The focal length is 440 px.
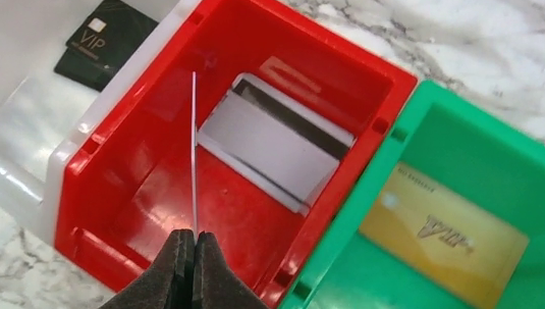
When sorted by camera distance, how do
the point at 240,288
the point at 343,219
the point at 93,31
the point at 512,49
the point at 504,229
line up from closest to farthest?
the point at 240,288, the point at 343,219, the point at 504,229, the point at 93,31, the point at 512,49

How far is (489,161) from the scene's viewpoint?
0.248 metres

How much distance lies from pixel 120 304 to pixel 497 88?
0.317 metres

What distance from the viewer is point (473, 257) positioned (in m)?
0.277

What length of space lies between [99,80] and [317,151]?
0.160 m

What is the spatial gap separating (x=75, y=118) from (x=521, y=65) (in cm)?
31.3

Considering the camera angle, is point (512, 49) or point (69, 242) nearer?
point (69, 242)

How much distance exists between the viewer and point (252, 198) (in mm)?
284

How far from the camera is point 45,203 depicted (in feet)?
0.735

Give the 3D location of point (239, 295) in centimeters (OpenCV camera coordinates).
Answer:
(-0.7, 2.8, 8.7)

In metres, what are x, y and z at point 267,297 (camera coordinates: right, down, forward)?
(-0.003, 0.064, 0.195)

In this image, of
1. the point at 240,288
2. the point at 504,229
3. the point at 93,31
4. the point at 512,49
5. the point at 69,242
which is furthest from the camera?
the point at 512,49

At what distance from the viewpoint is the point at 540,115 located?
324 millimetres

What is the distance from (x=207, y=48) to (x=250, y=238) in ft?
0.385

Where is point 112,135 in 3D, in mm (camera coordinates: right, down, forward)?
(-81, -10, 215)

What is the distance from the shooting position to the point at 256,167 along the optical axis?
0.944 ft

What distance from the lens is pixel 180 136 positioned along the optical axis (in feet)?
0.955

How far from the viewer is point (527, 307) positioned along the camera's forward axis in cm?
24.5

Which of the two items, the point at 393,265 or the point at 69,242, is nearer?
the point at 69,242

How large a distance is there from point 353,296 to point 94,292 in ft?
0.526

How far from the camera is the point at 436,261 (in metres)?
0.275

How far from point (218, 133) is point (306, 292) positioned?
134mm

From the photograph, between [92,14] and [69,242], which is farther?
[92,14]
